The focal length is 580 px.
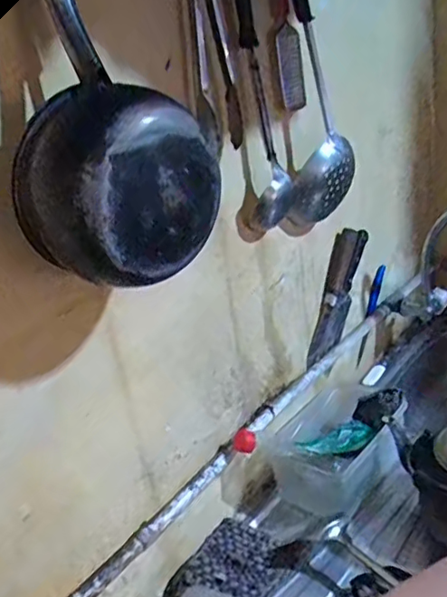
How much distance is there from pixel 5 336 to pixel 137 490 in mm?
273

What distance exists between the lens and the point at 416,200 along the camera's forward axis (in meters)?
1.653

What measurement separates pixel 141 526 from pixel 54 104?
0.533 m

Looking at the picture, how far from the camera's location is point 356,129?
1.486 metres

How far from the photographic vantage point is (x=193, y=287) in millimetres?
794

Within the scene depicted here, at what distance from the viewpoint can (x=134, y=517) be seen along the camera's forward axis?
77.0cm

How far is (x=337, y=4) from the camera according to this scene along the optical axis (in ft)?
4.122

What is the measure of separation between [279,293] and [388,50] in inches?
24.68

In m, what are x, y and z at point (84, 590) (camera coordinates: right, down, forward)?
(-0.163, 0.343, 0.696)

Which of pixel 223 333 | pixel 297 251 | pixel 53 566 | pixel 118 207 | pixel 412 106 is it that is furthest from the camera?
pixel 412 106

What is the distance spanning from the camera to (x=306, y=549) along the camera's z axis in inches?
33.52

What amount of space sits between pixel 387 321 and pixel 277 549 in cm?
67.5

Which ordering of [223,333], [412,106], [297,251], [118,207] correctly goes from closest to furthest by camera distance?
[118,207], [223,333], [297,251], [412,106]

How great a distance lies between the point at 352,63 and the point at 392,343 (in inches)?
26.90

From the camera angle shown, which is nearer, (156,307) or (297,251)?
(156,307)

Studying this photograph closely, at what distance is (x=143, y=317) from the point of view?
0.720 m

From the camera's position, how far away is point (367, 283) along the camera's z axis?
1.268 meters

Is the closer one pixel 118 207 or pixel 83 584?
pixel 118 207

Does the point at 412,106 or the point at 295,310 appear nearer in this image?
the point at 295,310

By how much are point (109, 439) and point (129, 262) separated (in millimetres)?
301

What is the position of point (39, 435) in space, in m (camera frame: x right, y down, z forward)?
(-0.203, 0.151, 0.651)

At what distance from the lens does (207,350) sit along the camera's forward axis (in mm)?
844

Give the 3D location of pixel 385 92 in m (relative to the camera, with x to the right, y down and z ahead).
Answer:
(0.375, -0.477, 1.323)
